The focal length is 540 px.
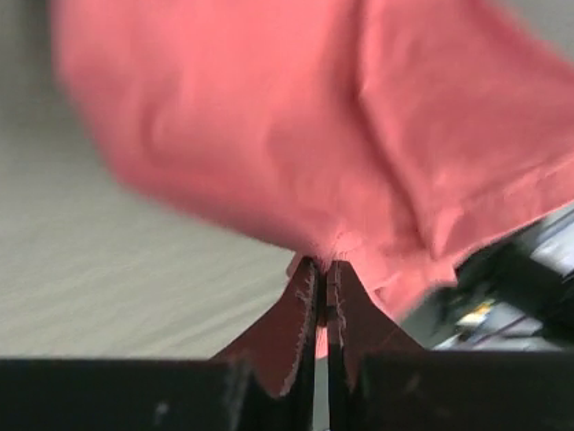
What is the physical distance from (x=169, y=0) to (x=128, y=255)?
0.327 feet

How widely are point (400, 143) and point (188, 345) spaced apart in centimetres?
14.2

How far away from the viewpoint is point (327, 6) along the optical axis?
8.97 inches

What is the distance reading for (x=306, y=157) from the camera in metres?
0.241

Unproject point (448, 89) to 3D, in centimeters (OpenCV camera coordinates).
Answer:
(7.7, -6.0, 24.9)

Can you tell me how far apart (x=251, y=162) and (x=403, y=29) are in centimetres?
10.6

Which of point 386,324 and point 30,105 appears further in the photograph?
point 30,105

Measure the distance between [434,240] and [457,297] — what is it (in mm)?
321

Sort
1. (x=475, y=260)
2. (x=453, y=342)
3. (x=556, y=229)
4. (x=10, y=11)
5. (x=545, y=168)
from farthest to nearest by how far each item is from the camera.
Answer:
(x=556, y=229) > (x=453, y=342) > (x=475, y=260) > (x=545, y=168) > (x=10, y=11)

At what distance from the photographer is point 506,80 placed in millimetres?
245

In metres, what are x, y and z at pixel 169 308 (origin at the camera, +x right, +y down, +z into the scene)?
(-0.052, 0.042, 0.251)

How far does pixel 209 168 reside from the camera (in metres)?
0.210

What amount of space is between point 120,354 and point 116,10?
145 millimetres

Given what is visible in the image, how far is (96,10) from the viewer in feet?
0.533

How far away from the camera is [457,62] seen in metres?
0.256

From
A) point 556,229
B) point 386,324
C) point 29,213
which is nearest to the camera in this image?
point 386,324

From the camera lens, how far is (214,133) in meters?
0.211

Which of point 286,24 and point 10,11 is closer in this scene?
point 10,11

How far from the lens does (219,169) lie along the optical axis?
0.698 feet

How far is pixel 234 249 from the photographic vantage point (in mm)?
263

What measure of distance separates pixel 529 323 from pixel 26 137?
47.0cm

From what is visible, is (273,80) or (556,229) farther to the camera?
(556,229)

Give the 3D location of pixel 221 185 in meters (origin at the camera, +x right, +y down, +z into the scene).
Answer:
(-0.024, -0.011, 0.209)
